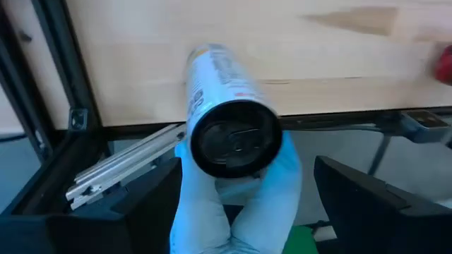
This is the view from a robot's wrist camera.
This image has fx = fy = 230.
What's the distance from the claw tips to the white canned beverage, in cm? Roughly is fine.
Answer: 3 cm
